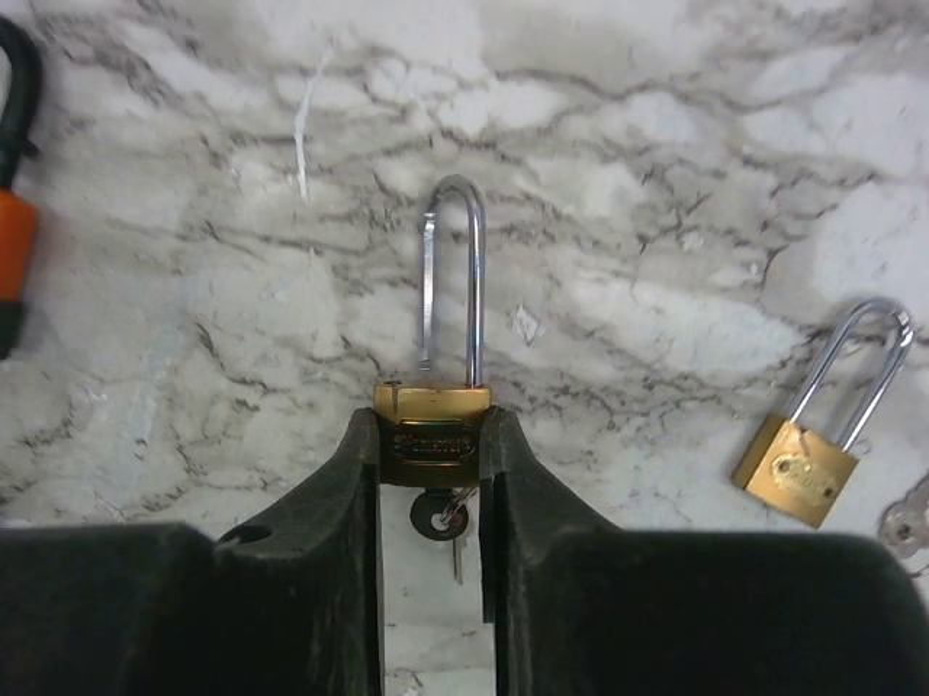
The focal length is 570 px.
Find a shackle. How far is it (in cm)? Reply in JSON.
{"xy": [878, 305], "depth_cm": 17.6}
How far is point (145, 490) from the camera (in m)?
0.161
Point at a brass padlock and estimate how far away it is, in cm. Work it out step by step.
Pixel: (791, 467)
Opposite edges: (772, 506), (895, 301)
Apparent span = √((895 - 772)² + (506 - 301)²) = 239 px
Actual span ≈ 7.7 cm
Distance from the camera = focal length × actual span / apparent span = 570 × 7.7 / 239 = 18.4 cm
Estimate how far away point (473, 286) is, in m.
0.164
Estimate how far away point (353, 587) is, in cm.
8.0
